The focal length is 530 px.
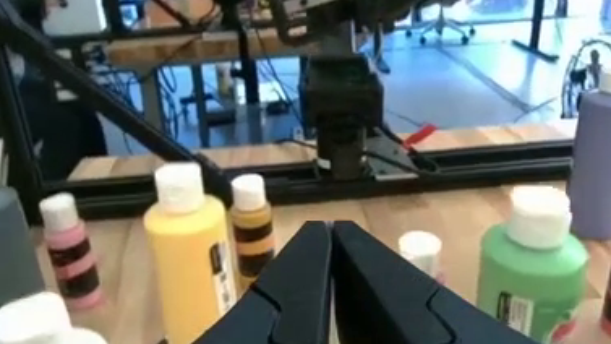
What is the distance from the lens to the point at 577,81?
7.622 feet

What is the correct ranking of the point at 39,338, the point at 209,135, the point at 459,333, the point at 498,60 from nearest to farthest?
the point at 459,333 < the point at 39,338 < the point at 209,135 < the point at 498,60

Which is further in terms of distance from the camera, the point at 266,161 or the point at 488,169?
the point at 266,161

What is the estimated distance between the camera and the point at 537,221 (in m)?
0.254

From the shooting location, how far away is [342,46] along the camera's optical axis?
547mm

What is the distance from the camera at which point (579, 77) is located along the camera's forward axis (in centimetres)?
233.1

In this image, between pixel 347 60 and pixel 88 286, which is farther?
pixel 347 60

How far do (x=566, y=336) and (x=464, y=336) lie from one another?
0.812 ft

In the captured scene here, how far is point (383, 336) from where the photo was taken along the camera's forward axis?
73mm

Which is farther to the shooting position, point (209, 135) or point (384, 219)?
point (209, 135)

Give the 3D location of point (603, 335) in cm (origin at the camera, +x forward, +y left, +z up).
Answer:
(39.7, -22.1, -12.0)

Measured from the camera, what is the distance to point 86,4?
5.706 feet

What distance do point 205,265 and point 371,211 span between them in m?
0.296

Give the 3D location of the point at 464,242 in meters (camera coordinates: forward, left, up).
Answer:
(0.515, -0.153, -0.068)

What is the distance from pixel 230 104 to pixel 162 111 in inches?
55.21

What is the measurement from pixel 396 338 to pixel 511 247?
218 millimetres

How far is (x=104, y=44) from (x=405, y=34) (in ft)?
11.771

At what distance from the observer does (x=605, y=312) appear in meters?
0.398

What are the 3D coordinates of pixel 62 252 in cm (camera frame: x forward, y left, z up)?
(42.4, 19.8, -6.5)

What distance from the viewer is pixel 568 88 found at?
91.20 inches

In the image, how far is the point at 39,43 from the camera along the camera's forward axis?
1.671 ft

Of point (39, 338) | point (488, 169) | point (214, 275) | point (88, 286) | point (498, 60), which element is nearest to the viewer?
point (39, 338)

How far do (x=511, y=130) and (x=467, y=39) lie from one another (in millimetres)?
4288
